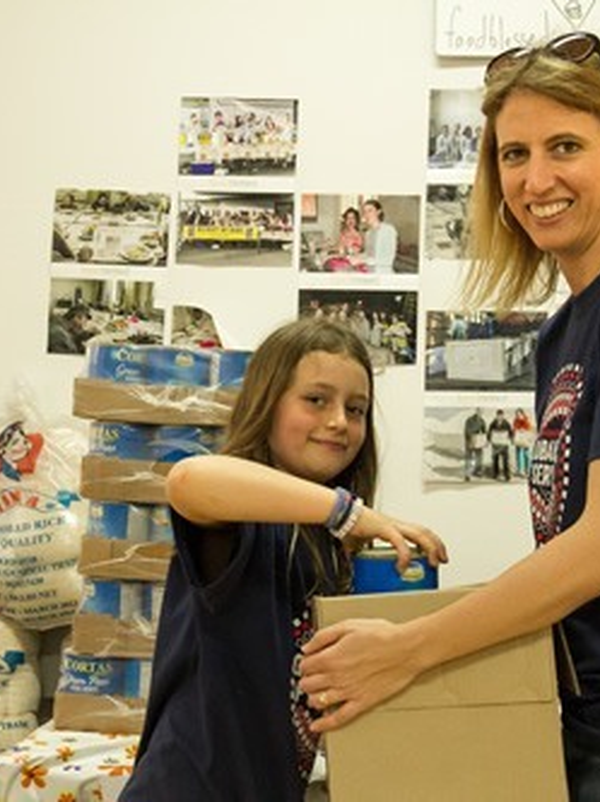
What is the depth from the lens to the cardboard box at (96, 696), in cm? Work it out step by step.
Opposite edges: (55, 688), (147, 701)
Real size across the view ≈ 17.0 cm
Apparent size = sqrt((147 - 55)^2 + (701 - 688)^2) = 93 px
Focal length ≈ 1120 px
Distance from the camera = focal length * real size / apparent size = 1120 * 17.0 / 93 = 204.7 cm
